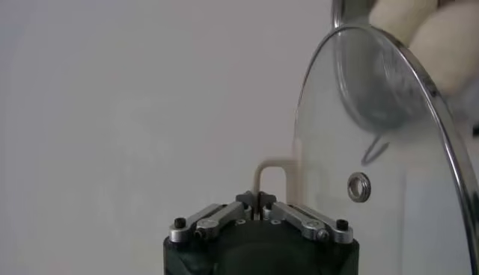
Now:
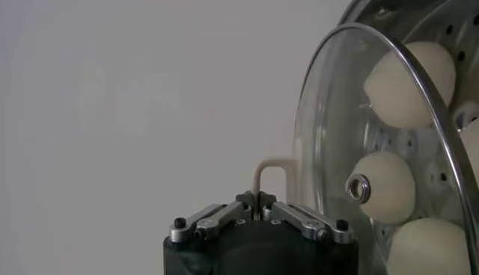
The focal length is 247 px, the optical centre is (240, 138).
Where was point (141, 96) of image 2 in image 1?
out of view
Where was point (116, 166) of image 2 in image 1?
[136, 53]
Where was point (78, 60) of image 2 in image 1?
out of view
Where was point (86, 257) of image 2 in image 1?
[117, 139]
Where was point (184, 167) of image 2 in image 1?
[202, 53]
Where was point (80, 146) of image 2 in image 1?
[98, 34]
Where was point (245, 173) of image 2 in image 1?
[262, 58]
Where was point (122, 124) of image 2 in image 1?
[138, 10]
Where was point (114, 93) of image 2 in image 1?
out of view
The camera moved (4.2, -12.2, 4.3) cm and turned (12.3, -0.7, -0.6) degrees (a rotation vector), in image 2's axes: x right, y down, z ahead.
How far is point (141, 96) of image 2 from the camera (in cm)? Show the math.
Match in image 1: out of view, so can't triangulate
Estimated depth ≈ 50.8 cm
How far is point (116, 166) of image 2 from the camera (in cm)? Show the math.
Match in image 1: (136, 53)
Lens distortion: small
Without the rotation = (136, 53) rotated by (-12.3, 0.7, 0.6) degrees = (145, 108)
Shift in y = 108 - 166 = -58 px
Pixels from centre = 108 - 138 = -30 px
Depth = (focal length * move down - pixels from centre * move ahead) / shift = (247 * (-12.2) - (-30) * 4.3) / (-58) = (-3013.4 - (-129)) / (-58) = -2884.4 / (-58) = 49.7 cm
